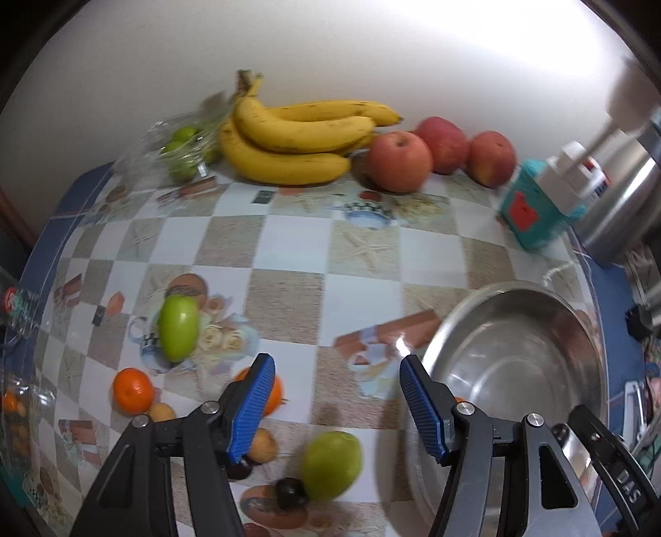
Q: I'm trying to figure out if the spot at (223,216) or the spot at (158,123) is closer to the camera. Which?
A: the spot at (223,216)
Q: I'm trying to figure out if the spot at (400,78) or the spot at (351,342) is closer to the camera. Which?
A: the spot at (351,342)
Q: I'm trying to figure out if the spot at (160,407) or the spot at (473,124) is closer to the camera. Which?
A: the spot at (160,407)
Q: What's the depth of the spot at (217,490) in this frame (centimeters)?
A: 4 centimeters
